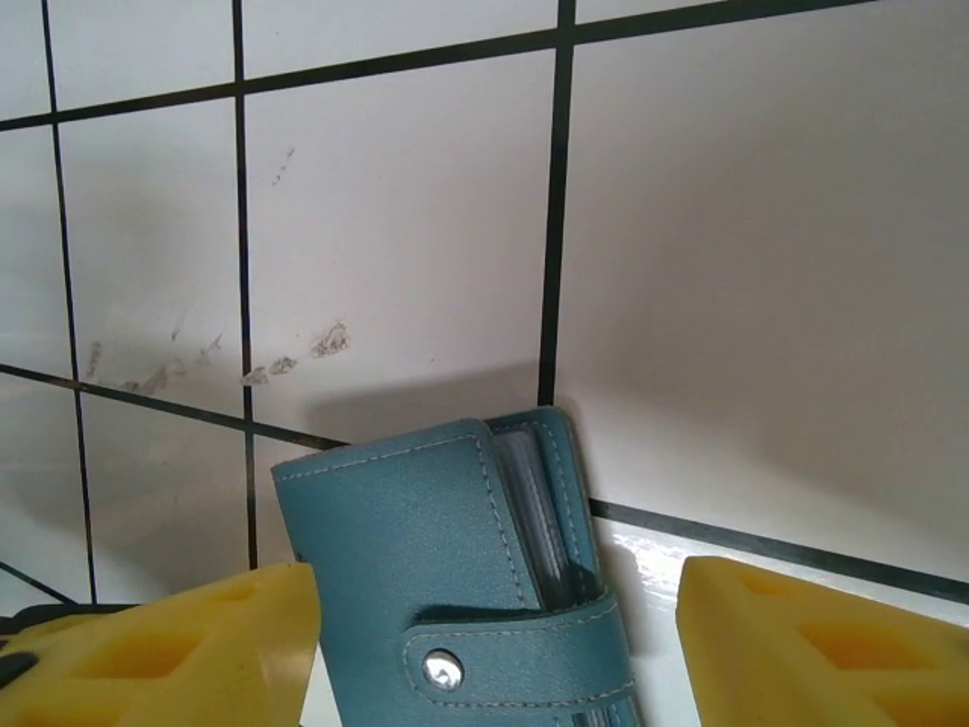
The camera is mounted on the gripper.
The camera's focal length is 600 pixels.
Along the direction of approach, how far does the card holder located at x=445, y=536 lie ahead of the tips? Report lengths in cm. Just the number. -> 3.2
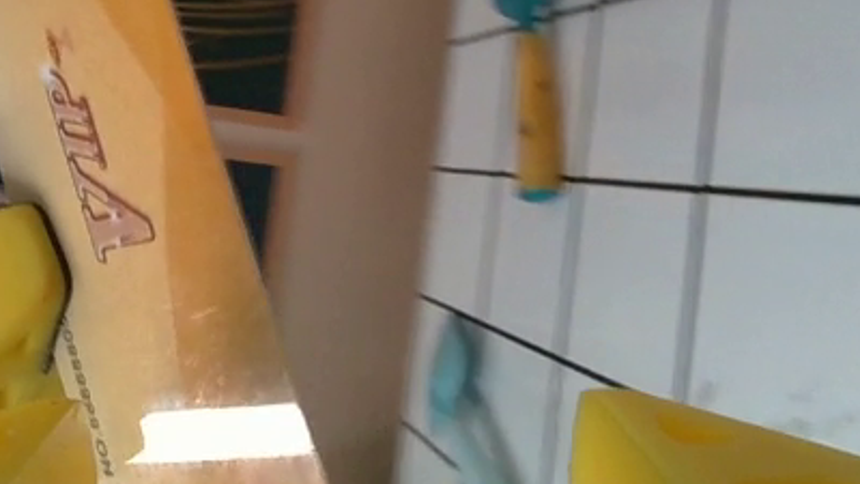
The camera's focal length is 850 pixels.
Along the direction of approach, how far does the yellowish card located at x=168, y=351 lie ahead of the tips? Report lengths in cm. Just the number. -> 1.6
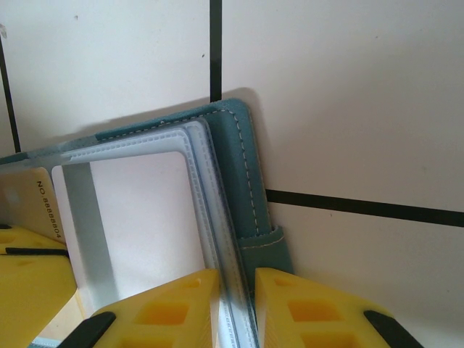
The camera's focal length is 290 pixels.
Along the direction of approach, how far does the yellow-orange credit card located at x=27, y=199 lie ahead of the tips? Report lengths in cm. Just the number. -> 3.5
